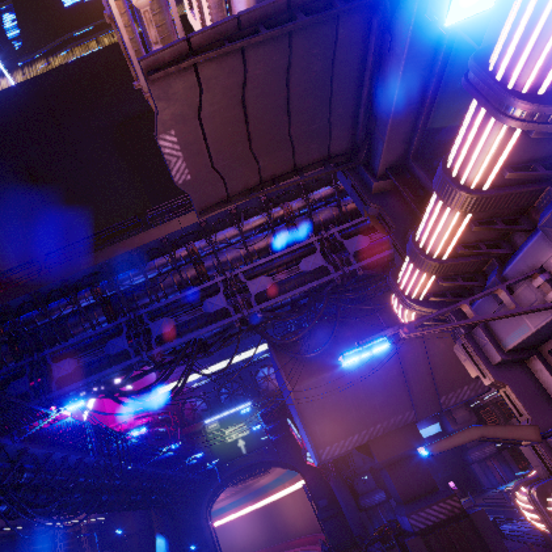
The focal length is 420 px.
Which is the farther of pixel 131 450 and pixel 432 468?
pixel 432 468

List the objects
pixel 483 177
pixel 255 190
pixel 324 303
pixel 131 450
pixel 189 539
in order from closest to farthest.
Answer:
pixel 483 177, pixel 255 190, pixel 324 303, pixel 131 450, pixel 189 539

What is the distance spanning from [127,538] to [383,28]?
52.7 metres

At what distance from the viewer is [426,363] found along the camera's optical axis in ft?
73.2

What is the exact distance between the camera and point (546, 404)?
8179 millimetres

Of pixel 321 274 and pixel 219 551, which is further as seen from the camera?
pixel 219 551

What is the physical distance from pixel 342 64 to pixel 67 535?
4709 cm

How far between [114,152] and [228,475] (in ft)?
184

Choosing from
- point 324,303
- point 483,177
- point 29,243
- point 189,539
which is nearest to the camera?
point 483,177

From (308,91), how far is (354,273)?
1309 cm

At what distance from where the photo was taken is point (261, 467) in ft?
166

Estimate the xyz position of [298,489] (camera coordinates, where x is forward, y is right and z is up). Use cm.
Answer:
(6151, 319, -3224)

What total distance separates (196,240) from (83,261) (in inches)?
214

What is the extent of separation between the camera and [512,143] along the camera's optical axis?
5411 mm

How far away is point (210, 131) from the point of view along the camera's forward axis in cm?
827

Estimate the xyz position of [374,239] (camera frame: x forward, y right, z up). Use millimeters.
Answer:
(20680, 4515, 1643)

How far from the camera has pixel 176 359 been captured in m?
20.2

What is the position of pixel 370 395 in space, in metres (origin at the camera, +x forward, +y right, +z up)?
(21.96, 4.77, -6.24)

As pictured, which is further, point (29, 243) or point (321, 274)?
point (29, 243)

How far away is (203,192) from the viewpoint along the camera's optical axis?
9.48 metres

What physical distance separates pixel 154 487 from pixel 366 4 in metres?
35.7

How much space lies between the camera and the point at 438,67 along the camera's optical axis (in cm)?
795

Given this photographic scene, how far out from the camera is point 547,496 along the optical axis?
737 cm
